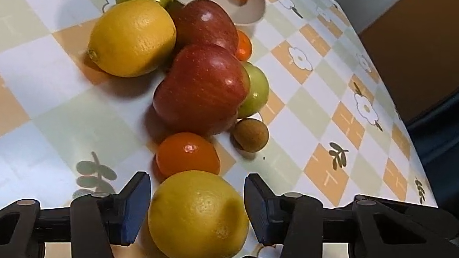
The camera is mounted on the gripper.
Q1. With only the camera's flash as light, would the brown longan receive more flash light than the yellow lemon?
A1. no

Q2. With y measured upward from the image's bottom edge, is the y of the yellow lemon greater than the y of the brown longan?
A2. no

